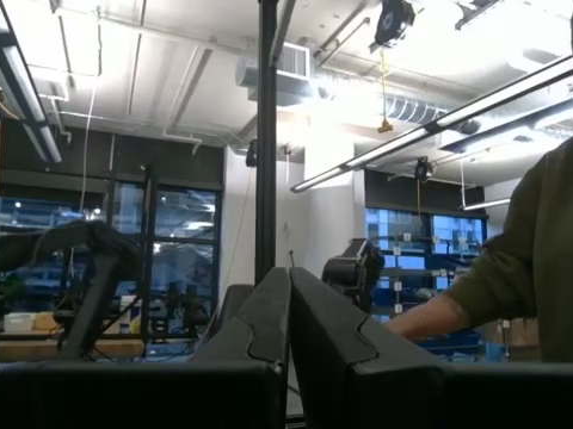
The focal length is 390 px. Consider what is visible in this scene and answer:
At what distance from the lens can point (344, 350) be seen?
0.06 metres

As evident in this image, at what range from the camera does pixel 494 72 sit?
3331 mm

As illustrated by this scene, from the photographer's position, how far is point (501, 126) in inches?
139.02

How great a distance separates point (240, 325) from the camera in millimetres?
69

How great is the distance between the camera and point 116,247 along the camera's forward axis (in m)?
0.76

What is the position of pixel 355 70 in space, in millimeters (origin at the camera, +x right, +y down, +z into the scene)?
(592, -1252, 3428)

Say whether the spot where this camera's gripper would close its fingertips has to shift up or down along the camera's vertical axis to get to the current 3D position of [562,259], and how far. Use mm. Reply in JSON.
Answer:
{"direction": "down", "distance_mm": 38}

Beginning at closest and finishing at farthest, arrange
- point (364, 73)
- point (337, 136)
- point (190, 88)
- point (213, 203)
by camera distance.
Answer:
point (364, 73) → point (190, 88) → point (337, 136) → point (213, 203)

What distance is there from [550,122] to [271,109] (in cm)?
334.5

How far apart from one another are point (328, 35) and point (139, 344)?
2.59 metres

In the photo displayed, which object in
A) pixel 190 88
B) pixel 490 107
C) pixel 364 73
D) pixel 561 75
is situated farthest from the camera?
pixel 190 88

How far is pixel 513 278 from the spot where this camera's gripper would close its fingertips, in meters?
0.59

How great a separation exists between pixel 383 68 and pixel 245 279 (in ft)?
8.81

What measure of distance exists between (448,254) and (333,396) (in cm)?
557.3

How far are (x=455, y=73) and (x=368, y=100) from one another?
2.549 feet

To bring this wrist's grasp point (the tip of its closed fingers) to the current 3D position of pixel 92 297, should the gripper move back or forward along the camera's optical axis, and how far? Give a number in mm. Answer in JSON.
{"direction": "forward", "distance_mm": 614}

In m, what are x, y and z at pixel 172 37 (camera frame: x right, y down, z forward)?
(-0.894, -1.387, 2.971)

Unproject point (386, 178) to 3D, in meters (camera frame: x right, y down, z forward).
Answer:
(1.334, -0.489, 5.337)

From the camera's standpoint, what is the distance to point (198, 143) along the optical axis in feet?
16.02

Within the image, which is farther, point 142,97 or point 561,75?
point 142,97

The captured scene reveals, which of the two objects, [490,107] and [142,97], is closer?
[490,107]

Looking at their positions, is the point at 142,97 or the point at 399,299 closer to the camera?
the point at 142,97

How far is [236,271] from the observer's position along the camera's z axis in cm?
458.6

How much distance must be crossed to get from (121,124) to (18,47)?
8.026 feet

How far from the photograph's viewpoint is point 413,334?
619 millimetres

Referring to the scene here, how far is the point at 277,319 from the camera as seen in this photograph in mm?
72

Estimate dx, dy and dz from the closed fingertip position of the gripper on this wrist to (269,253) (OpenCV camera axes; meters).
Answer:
(-0.040, 0.063, 0.720)
